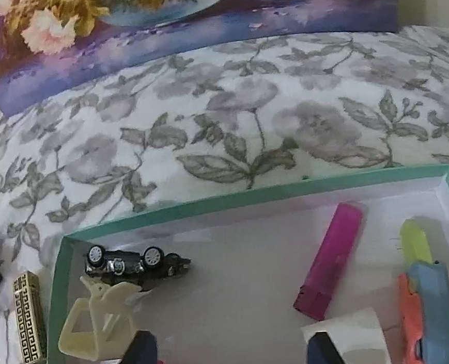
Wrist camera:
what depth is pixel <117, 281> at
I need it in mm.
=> 187 mm.
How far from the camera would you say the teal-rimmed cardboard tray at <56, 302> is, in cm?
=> 19.0 cm.
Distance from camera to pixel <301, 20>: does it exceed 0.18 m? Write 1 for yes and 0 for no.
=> 1
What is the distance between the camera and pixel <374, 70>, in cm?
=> 30.5 cm.
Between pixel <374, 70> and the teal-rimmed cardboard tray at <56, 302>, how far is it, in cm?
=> 36.7 cm.
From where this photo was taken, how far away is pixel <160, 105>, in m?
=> 0.328 m.
